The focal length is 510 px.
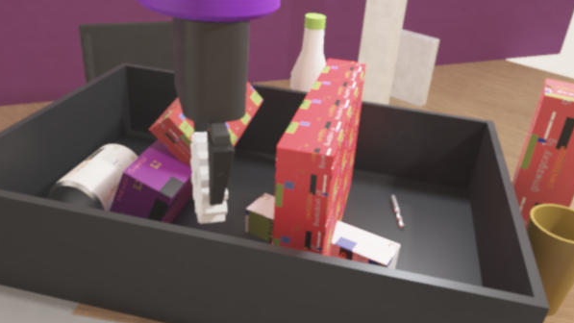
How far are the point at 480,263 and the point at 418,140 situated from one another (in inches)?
8.86

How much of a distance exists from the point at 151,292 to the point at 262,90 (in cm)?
39.7

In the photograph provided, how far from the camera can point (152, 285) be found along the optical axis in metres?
0.506

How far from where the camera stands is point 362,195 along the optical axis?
2.512ft

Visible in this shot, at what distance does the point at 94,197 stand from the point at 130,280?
0.475 feet

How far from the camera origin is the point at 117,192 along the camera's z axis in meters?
0.589

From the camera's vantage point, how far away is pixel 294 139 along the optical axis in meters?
0.476

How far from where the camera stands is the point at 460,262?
640 mm

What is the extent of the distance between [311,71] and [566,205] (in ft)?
1.326

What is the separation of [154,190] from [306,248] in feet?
0.620

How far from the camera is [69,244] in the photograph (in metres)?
0.507

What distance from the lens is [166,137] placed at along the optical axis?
0.616 metres

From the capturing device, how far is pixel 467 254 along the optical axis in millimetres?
656

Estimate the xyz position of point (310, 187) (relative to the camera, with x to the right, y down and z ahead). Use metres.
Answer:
(0.022, 0.025, 0.473)

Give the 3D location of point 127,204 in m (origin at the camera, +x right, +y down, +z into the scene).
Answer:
(-0.184, 0.049, 0.594)

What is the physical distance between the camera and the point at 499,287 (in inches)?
20.86

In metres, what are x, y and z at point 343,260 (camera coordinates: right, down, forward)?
(0.050, 0.088, 0.447)
